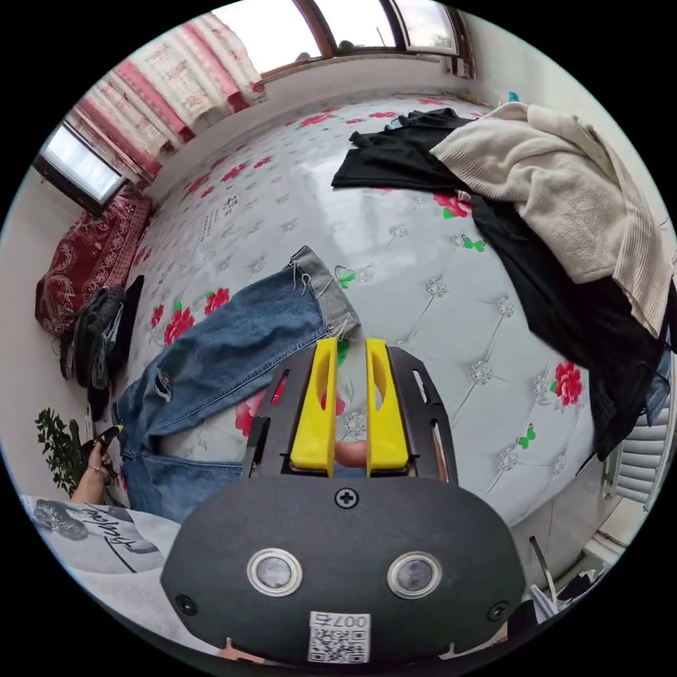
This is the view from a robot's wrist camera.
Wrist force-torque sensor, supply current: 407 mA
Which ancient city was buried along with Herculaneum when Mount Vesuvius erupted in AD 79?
Pompeii was buried in that eruption.
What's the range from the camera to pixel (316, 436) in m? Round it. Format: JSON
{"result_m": 0.07}
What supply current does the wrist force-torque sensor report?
407 mA
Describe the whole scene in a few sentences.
A hand-held gripper with yellow-lined jaws is held over a shiny pale surface printed with red flowers and a tufted pattern. Blue denim trousers lie in front of it, with black clothing and a cream knit garment to the right. Windows and a pink and white patterned curtain are at the back of the room.
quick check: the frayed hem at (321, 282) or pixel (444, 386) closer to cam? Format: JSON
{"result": "pixel (444, 386)"}
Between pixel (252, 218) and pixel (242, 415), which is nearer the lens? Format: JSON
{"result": "pixel (242, 415)"}
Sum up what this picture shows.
It is a fisheye view of a gripper above a flower-patterned surface with clothes laid out on it.
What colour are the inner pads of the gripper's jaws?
They are yellow.
